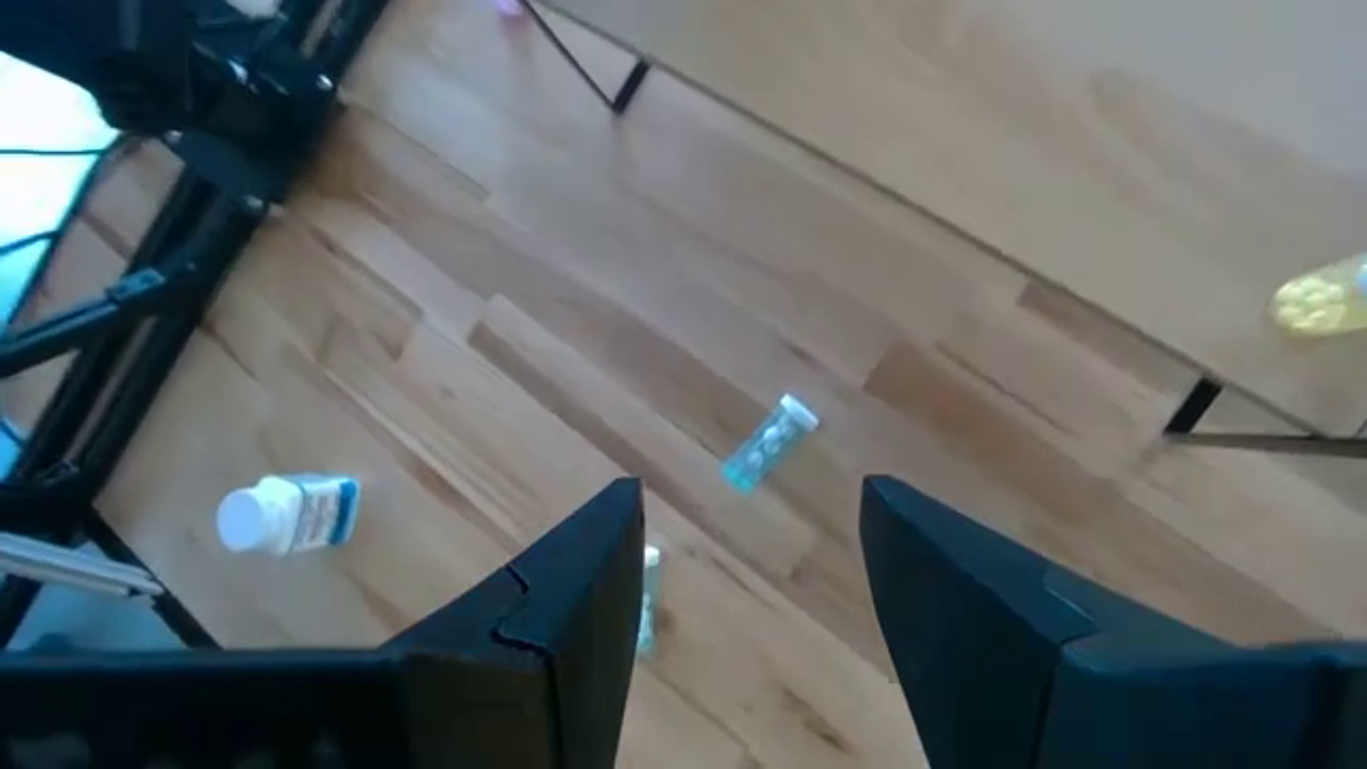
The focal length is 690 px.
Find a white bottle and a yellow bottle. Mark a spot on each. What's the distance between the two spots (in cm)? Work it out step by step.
White bottle: pixel (289, 513), depth: about 44.9 cm
Yellow bottle: pixel (1323, 295), depth: about 22.8 cm
Difference in the image plane: about 48.9 cm
Depth difference = 44.9 - 22.8 = 22.1 cm
Total distance = sqrt(difference in the image plane^2 + depth difference^2) = sqrt(48.9^2 + 22.1^2) = 53.7 cm
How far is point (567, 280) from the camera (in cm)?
47.2
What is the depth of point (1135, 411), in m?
0.384
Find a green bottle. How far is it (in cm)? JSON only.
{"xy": [767, 447], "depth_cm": 43.0}
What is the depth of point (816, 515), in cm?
42.2
